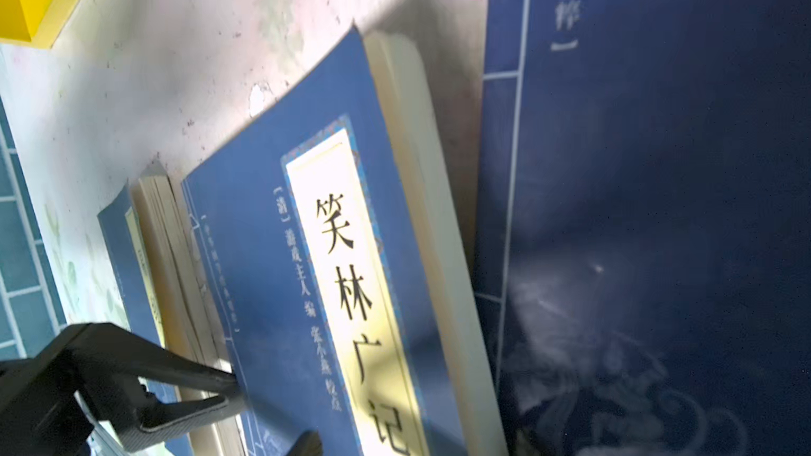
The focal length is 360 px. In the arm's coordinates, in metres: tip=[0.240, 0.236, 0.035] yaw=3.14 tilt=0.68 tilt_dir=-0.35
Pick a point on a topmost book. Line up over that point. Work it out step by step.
Topmost book: at (334, 307)
Spot straight below the gripper: (408, 444)
Gap right in the image ≈ -0.025 m
Gap up in the image ≈ 0.030 m
Image right, in the arm's axes = (cos(yaw), sin(yaw)) = (cos(3.14), sin(3.14)) = (-1.000, 0.002)
Image up, in the arm's axes = (-sin(yaw), cos(yaw)) = (-0.002, -1.000)
Move = gap right × image right + gap up × image up = -0.025 × (-1.000, 0.002) + 0.030 × (-0.002, -1.000) = (0.025, -0.030) m
New position = tip + move = (0.240, 0.236) + (0.025, -0.030) = (0.265, 0.206) m
Distance to move = √(0.025² + (-0.030)²) = 0.039 m
Lined up before the move (within 0.02 m)? 0.039 ≥ 0.02, so no
